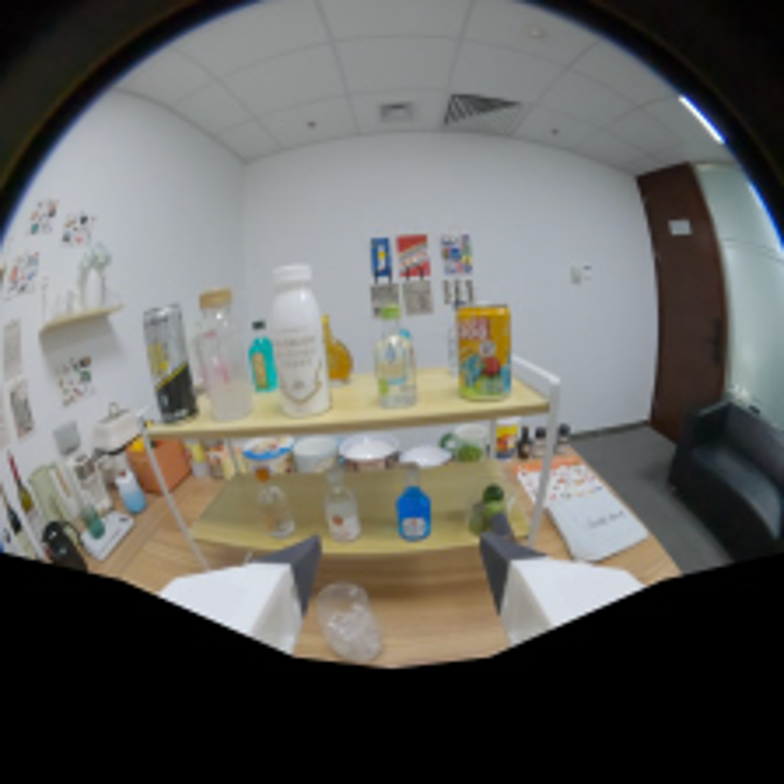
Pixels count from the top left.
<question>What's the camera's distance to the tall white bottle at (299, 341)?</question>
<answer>27.3 cm</answer>
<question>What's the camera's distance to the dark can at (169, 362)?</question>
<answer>28.2 cm</answer>
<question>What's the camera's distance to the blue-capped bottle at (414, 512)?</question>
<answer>32.6 cm</answer>
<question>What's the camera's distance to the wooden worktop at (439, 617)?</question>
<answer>36.1 cm</answer>
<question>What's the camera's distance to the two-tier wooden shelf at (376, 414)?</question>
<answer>28.8 cm</answer>
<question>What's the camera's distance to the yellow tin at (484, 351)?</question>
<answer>27.4 cm</answer>
